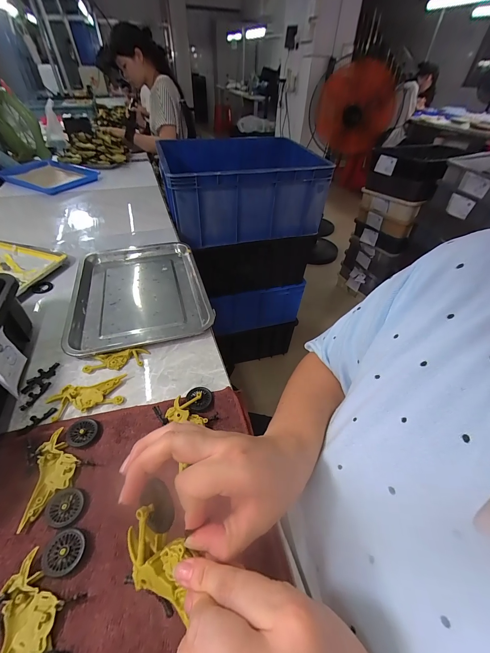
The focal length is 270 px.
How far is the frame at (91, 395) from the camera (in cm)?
40.0
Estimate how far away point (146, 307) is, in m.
0.57
